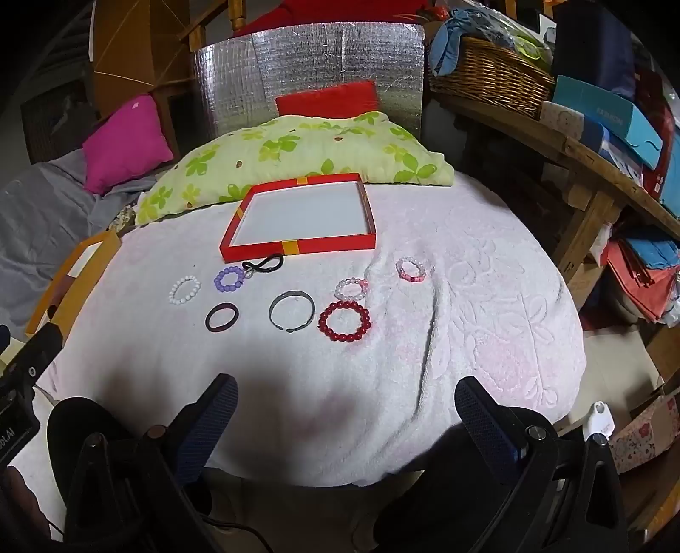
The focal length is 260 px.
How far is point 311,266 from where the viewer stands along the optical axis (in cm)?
40.4

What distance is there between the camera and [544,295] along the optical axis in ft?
1.18

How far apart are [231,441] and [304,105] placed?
113.0 cm

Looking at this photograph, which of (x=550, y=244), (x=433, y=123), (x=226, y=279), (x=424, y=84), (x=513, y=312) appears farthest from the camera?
(x=433, y=123)

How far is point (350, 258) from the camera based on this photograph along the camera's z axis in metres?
0.41

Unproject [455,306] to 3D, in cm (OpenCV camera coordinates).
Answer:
(15.5, 1.0, 34.3)

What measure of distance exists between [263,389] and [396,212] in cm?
41.7

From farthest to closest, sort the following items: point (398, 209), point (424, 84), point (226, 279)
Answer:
point (424, 84) > point (398, 209) > point (226, 279)

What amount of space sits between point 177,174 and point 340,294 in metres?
0.63

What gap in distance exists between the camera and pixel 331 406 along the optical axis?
0.27 metres

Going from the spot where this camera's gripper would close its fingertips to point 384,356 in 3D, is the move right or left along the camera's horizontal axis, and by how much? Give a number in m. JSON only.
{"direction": "right", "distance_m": 0.047}

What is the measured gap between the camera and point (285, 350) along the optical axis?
1.018ft

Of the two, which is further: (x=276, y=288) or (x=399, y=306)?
(x=276, y=288)

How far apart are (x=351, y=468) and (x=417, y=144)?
75.4cm

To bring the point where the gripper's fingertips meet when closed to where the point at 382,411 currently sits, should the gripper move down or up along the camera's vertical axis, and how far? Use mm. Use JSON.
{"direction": "down", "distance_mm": 87}

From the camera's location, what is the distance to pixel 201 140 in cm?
95.1

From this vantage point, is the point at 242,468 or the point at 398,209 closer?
the point at 242,468

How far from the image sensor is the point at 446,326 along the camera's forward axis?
0.32m

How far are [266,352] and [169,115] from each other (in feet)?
3.69

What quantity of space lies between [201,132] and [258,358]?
1215 millimetres

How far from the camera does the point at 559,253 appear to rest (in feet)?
1.70

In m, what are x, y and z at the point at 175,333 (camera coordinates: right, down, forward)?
(-0.253, 0.050, 0.331)

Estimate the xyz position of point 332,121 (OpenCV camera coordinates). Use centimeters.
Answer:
(-4.2, -60.8, 73.8)

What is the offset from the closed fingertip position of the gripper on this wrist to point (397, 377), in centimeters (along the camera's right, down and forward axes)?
(6.0, 5.3, 15.9)

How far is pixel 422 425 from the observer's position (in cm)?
26.3

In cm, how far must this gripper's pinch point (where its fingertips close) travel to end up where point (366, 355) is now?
17.9

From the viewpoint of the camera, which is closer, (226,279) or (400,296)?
(400,296)
